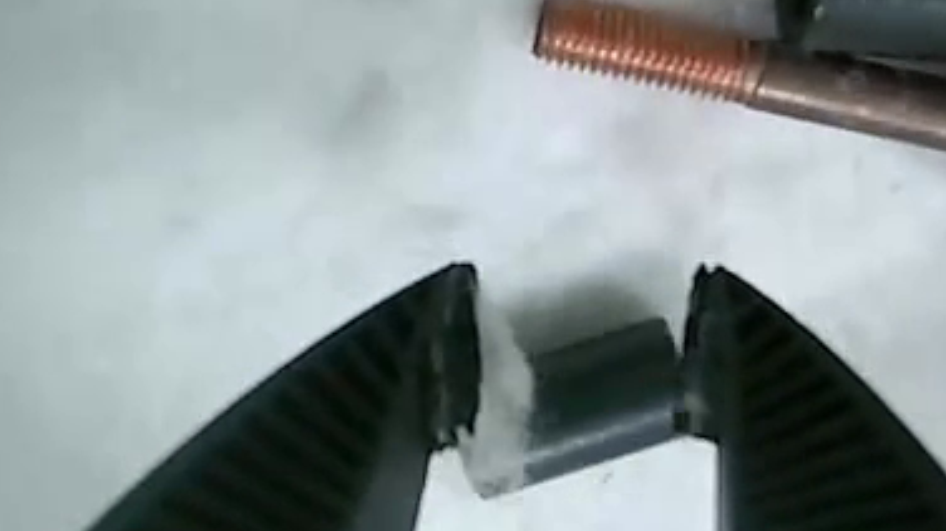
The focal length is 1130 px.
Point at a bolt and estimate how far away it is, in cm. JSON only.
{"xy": [801, 84], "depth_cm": 14.1}
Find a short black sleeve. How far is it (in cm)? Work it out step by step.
Pixel: (587, 401)
Opposite edges: (578, 340), (614, 457)
Span in the image = √((614 − 578)² + (457 − 340)²) = 122 px
Real span ≈ 1.7 cm
Depth = focal length × real span / span in the image = 1130 × 1.7 / 122 = 15.7 cm
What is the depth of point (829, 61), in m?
0.141
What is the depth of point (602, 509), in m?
0.170
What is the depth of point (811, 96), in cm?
14.1
